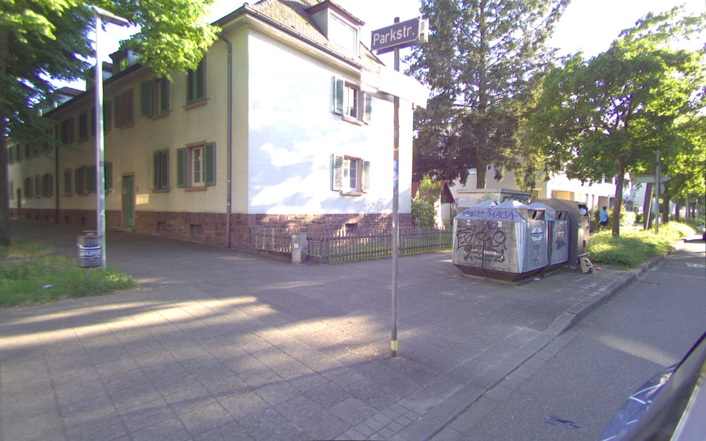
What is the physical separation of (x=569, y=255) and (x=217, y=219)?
10.0 m

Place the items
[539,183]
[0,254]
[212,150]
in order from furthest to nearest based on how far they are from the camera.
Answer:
[539,183] > [212,150] > [0,254]

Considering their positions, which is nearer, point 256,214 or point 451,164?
point 256,214

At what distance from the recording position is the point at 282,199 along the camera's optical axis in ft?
38.6

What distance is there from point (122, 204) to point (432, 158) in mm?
21775

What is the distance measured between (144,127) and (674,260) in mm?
19811

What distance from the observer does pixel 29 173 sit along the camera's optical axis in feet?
87.8

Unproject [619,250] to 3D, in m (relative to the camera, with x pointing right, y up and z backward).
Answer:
(7.76, -0.95, -10.46)

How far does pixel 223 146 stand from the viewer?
37.6 ft

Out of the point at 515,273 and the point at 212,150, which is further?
the point at 212,150

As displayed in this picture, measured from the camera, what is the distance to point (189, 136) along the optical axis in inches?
500

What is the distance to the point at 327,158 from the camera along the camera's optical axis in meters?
13.4

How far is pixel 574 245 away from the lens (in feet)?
29.7

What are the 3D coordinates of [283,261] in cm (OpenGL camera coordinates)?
(-161, -109, -906)

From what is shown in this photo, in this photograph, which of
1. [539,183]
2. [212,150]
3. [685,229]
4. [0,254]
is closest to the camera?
[0,254]

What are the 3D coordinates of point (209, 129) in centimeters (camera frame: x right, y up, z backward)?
(-454, 275, -1196)

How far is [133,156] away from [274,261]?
34.5ft

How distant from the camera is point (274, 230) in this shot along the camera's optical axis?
1125cm

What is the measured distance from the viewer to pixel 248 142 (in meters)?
10.7

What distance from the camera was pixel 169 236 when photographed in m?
13.5

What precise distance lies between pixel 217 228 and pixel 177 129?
4272 millimetres

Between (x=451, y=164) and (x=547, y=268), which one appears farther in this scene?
(x=451, y=164)

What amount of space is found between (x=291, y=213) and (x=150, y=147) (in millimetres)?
6980
